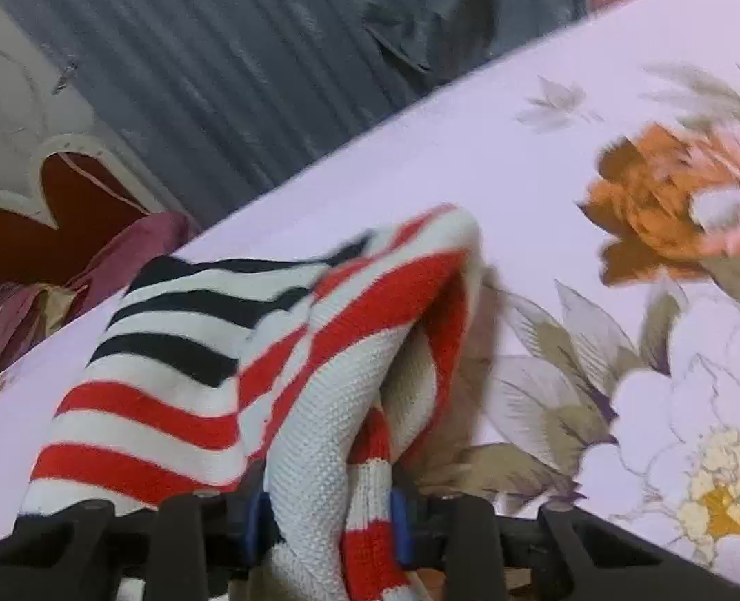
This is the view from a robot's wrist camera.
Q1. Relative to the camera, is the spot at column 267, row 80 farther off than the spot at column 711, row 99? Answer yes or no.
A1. Yes.

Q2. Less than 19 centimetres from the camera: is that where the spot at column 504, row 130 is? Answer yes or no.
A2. No.

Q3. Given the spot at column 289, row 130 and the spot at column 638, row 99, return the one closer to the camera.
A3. The spot at column 638, row 99.

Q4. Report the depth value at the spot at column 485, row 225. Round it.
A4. 27 centimetres.

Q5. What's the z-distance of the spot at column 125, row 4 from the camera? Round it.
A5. 113 centimetres.

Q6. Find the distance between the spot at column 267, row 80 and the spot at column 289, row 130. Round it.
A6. 17 centimetres.

